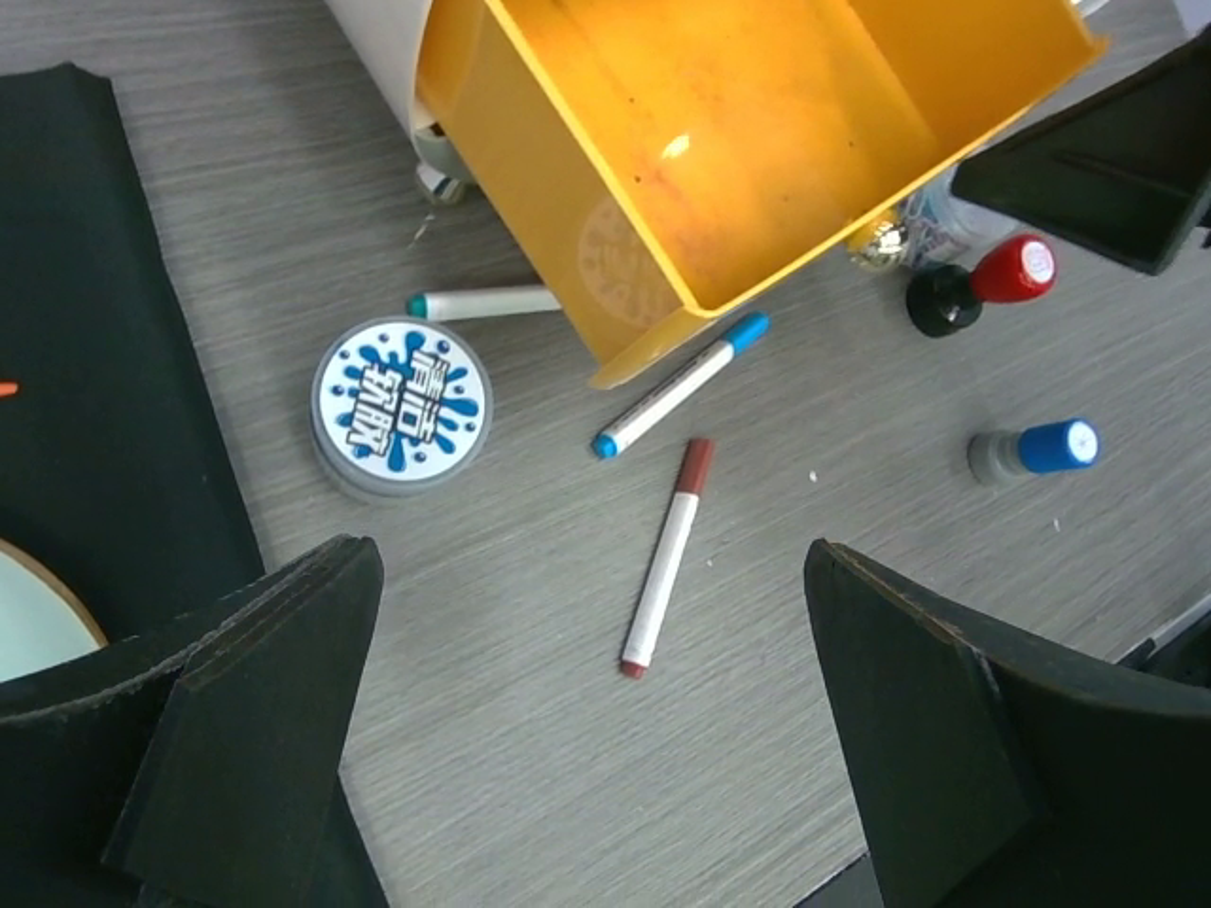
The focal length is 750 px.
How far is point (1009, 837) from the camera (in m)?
0.074
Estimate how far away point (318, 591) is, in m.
0.116
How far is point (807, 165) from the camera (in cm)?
30.9
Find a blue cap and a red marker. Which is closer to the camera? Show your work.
Blue cap: pixel (1056, 445), depth ≈ 40.0 cm
Red marker: pixel (649, 615), depth ≈ 35.3 cm
Depths: 35.3 < 40.0
Answer: red marker
